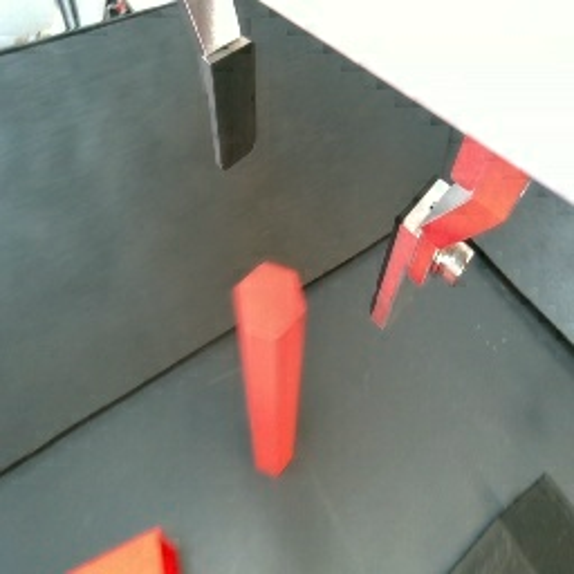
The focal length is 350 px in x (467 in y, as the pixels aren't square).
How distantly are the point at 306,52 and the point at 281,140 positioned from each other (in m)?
0.066

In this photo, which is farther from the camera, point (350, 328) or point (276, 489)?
point (350, 328)

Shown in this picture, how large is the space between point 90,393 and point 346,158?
0.933 feet

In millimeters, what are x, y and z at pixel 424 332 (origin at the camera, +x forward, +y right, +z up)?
(335, 138, -31)

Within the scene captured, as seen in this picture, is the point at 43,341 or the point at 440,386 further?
the point at 440,386

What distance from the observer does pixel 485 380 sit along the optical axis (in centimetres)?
31.2

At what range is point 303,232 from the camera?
0.346 meters

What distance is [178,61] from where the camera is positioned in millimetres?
287

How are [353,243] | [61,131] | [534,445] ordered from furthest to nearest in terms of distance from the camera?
[353,243], [534,445], [61,131]

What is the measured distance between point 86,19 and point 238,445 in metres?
0.390

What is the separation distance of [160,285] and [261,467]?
0.458ft

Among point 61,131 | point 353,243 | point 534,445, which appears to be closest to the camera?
point 61,131

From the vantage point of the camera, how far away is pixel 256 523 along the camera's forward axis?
256mm

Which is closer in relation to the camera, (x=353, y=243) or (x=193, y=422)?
(x=193, y=422)

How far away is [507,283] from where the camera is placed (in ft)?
1.193

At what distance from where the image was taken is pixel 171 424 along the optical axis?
0.290 metres

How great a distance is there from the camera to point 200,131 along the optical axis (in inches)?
11.79

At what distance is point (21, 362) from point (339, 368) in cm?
25.5

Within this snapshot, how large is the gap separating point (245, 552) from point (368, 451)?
11.0cm

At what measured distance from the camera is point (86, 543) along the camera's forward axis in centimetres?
24.9

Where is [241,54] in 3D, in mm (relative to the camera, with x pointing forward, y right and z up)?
(124, -14, 63)

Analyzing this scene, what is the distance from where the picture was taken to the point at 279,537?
25.2 centimetres

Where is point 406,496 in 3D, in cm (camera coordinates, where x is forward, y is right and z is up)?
(26.5, 9.6, -11.8)
